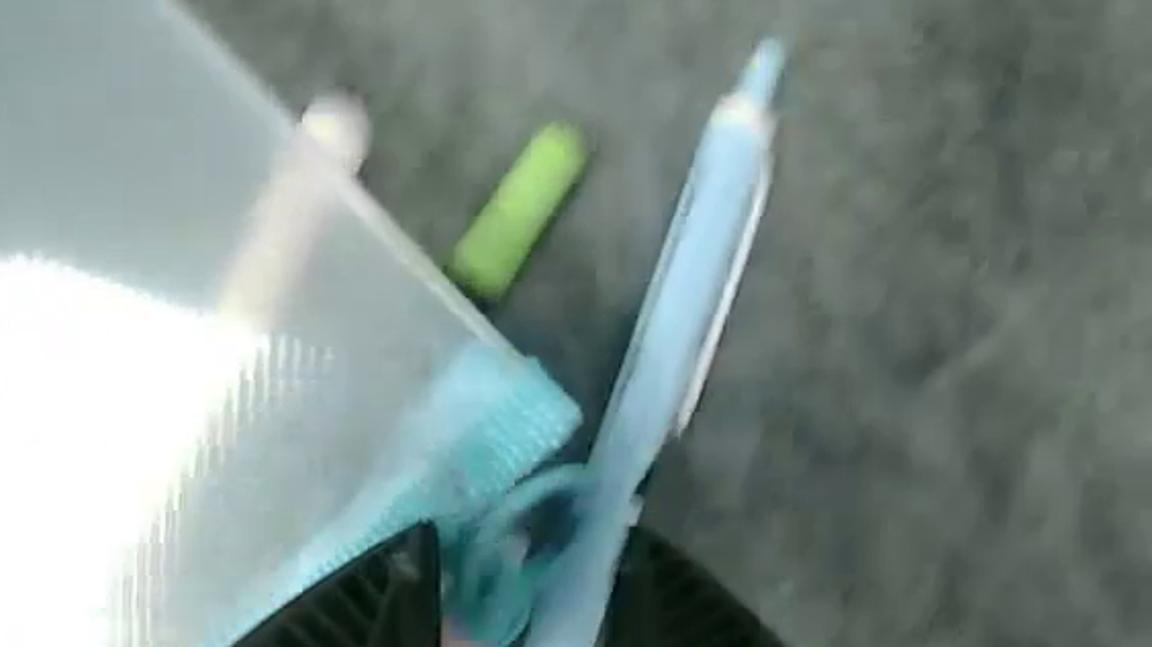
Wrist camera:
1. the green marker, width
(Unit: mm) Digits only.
10
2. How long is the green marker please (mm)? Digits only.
32
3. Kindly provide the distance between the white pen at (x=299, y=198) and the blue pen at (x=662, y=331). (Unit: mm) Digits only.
61
